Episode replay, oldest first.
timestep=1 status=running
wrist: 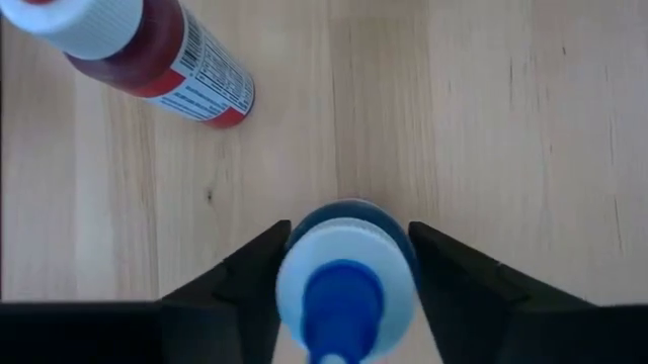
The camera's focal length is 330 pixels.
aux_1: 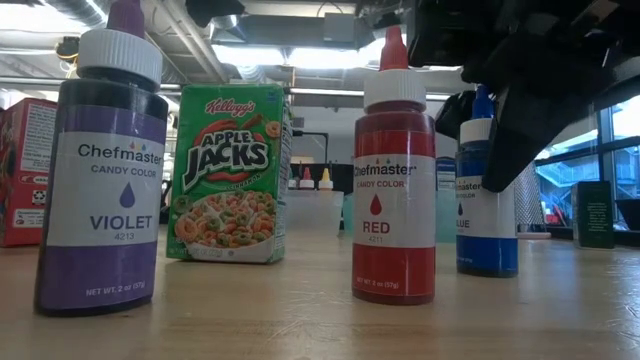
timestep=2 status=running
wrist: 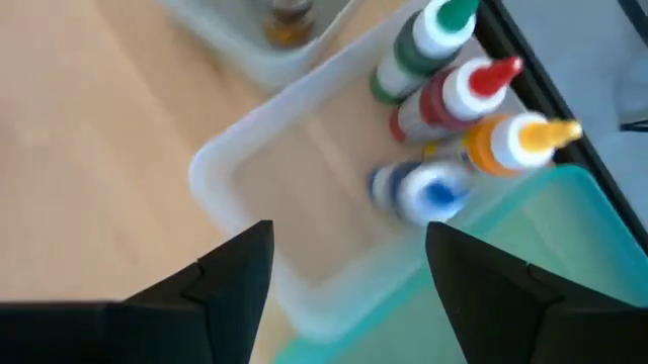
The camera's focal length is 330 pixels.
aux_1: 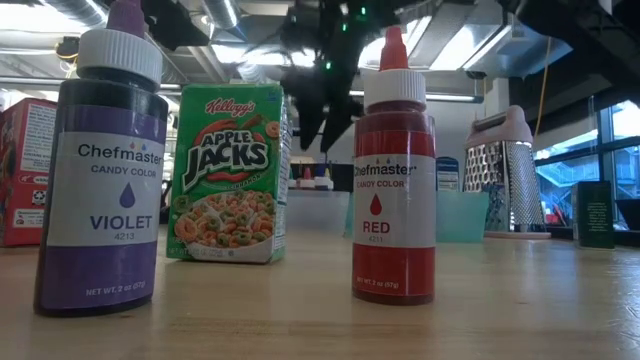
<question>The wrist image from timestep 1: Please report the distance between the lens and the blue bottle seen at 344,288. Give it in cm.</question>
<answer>5.4</answer>
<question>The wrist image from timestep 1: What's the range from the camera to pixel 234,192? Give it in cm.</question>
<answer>16.5</answer>
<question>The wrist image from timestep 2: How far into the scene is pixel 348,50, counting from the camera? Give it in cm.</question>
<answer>20.1</answer>
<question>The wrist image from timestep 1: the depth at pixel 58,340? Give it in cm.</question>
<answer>3.5</answer>
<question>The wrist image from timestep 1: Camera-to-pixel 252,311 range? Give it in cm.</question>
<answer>6.6</answer>
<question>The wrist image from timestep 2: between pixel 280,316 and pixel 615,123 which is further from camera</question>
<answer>pixel 615,123</answer>
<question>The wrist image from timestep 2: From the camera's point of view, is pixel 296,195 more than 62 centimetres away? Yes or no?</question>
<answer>no</answer>
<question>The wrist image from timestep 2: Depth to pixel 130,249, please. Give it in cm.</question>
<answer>23.3</answer>
